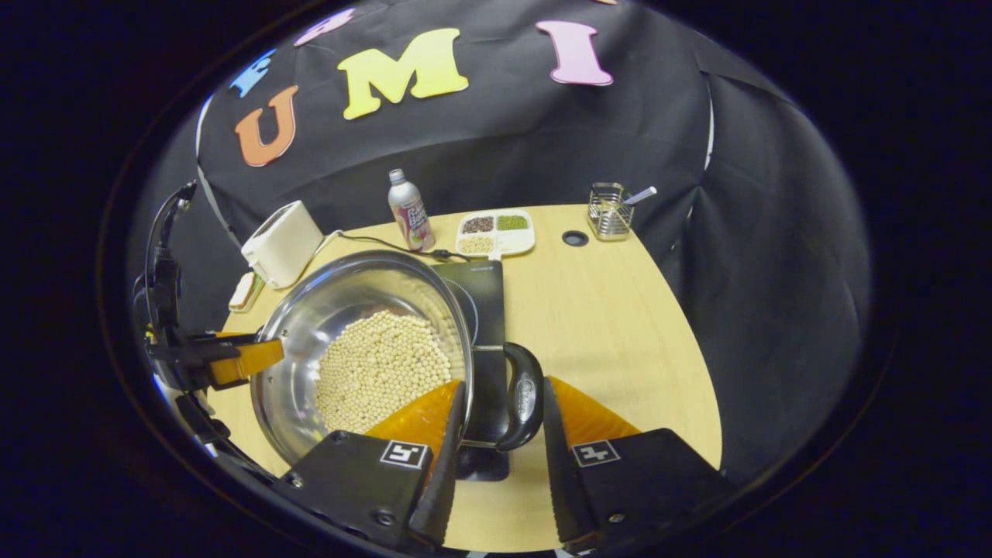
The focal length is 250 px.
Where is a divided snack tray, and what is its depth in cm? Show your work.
Position in the image: (497, 242)
Edges: (457, 234), (534, 234)
Size in the image = 534 − 457 = 77 px
Physical size ≈ 15.7 cm
Depth = focal length × physical size / size in the image = 250 × 15.7 / 77 = 51.0 cm
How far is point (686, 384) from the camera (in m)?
0.229
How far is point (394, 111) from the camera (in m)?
0.440
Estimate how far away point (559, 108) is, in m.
0.446
